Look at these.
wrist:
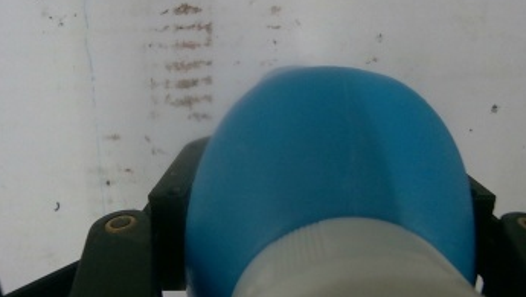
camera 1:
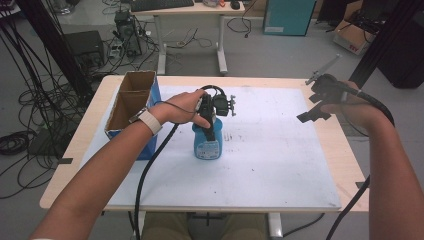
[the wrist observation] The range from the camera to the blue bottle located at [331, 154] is 0.070 metres.
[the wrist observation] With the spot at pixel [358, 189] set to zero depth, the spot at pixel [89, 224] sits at 0.168 metres.
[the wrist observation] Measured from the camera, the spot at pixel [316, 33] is 0.202 metres away.
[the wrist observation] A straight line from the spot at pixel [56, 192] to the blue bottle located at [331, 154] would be 0.226 metres long.
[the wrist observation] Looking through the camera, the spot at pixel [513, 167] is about 0.216 metres away.
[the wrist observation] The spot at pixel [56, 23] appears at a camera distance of 0.206 metres.
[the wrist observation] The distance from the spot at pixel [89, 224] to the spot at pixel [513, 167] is 0.292 metres.
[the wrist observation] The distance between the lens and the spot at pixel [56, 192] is 0.230 metres.
